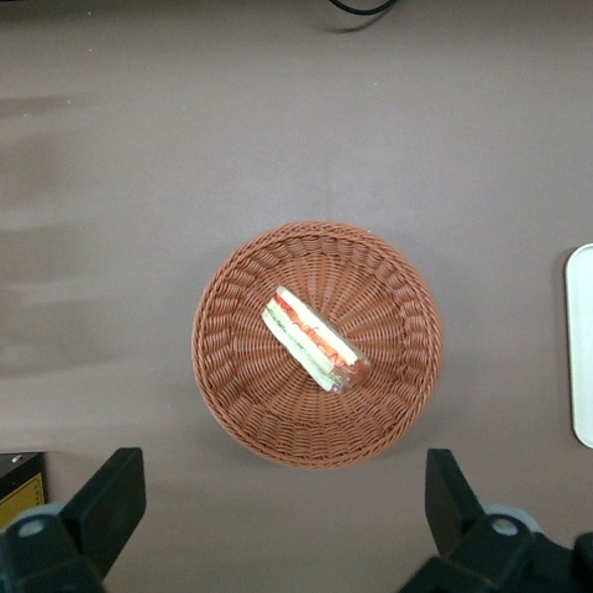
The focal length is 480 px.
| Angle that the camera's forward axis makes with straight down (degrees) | 5 |
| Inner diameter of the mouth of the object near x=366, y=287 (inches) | 10.8 |
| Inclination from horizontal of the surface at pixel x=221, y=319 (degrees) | 55 |
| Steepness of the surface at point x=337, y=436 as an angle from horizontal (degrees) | 49 |
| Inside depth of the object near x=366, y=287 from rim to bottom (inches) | 1.7 |
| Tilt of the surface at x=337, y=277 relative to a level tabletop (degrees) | 0 |
